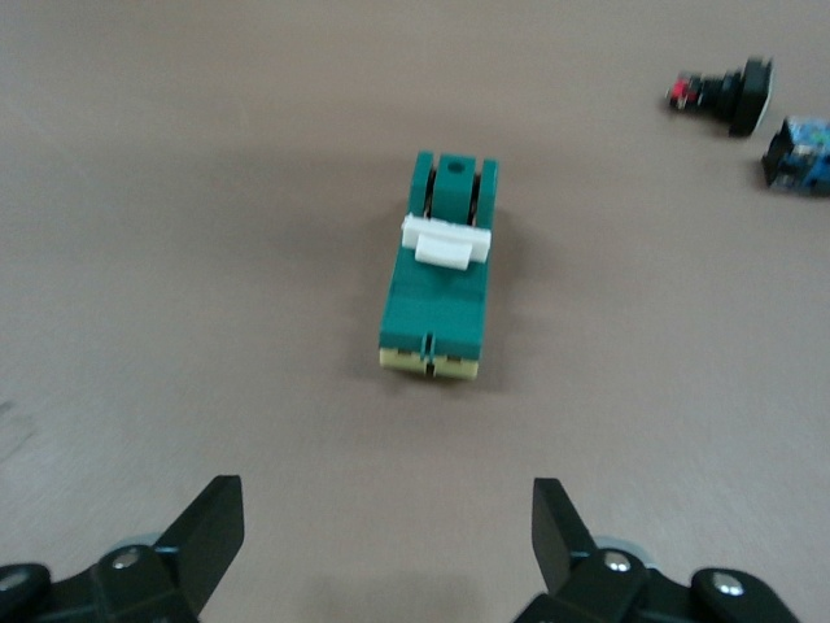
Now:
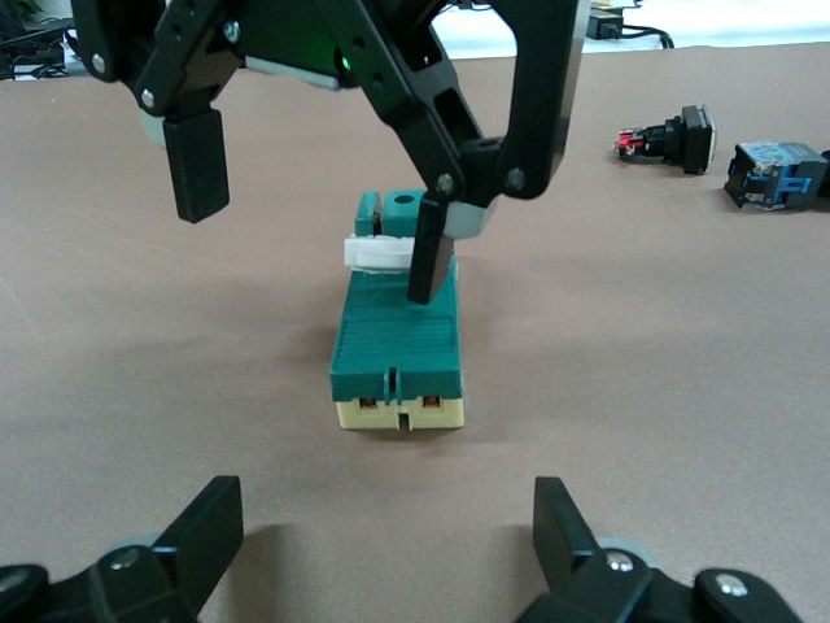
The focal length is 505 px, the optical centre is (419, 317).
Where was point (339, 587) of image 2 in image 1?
[374, 486]
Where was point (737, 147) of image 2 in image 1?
[785, 121]
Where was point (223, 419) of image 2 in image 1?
[288, 344]
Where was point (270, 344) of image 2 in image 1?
[324, 278]
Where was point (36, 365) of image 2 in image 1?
[132, 272]
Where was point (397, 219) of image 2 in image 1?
[448, 191]
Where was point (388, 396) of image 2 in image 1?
[423, 354]
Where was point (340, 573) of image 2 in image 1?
[376, 476]
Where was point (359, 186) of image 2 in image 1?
[409, 108]
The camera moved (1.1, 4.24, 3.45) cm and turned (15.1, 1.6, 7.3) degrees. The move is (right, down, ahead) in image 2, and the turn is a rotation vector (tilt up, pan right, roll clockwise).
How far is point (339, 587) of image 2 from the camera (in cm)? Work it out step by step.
Same point in image 1: (374, 486)
Lens distortion: small
With the camera's turn undone = (374, 486) rotated by (-15.1, -1.6, -7.3) degrees = (387, 659)
Disparity in y = 659 - 587 = 72 px
Pixels from centre = 659 - 317 = 342 px
Depth = (focal length * move down - pixels from centre * move ahead) / disparity = (505 * 4.24 - 342 * 3.45) / 72 = (2141.2 - 1179.9) / 72 = 961.3 / 72 = 13.4 cm
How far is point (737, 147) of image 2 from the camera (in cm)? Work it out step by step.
Same point in image 1: (785, 121)
Lens distortion: small
With the camera's turn undone = (785, 121) rotated by (-15.1, -1.6, -7.3) degrees = (722, 226)
Disparity in y = 226 - 147 = 79 px
Pixels from centre = 226 - 317 = -91 px
Depth = (focal length * move down - pixels from centre * move ahead) / disparity = (505 * 4.24 - (-91) * 3.45) / 79 = (2141.2 - (-313.95)) / 79 = 2455.15 / 79 = 31.1 cm
